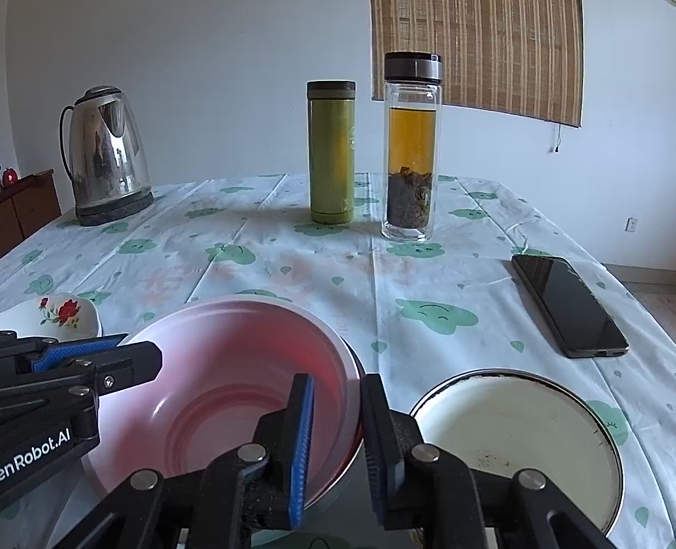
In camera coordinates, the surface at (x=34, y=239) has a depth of 19.3 inches.
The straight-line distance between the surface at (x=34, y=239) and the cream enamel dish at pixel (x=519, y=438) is 30.6 inches.
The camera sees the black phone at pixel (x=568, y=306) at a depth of 10.9 inches.
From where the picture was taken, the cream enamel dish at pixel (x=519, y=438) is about 6.1 inches away.
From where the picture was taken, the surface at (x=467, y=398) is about 6.2 inches away.
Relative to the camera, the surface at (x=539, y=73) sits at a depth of 55.5 inches.
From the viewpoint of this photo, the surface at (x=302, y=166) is 68.5 inches away.
